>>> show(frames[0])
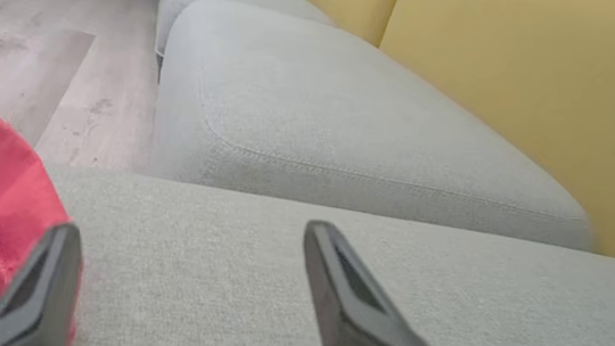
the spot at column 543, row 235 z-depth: 79.3 centimeters
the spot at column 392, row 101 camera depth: 94.8 centimeters
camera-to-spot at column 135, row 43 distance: 227.3 centimeters
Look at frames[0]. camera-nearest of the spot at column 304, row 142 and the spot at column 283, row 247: the spot at column 283, row 247
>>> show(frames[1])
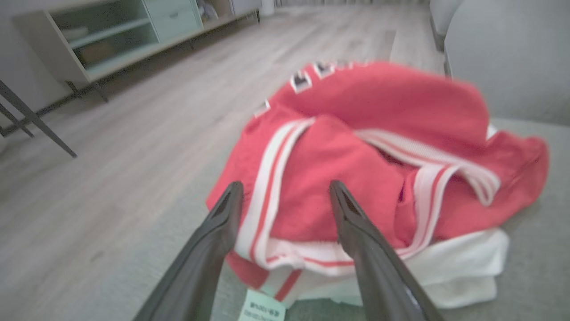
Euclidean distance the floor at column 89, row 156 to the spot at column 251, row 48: 137.7 centimeters
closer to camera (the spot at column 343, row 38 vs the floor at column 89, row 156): the floor at column 89, row 156
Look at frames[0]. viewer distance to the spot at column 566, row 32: 103.4 centimeters
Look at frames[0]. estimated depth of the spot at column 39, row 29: 204.1 centimeters
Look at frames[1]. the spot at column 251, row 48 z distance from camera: 175.4 centimeters
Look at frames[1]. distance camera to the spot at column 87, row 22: 125.4 centimeters
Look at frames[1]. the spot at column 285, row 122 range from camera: 13.6 centimeters
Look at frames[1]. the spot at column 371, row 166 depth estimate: 11.8 centimeters
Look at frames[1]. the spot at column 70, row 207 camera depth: 70.8 centimeters
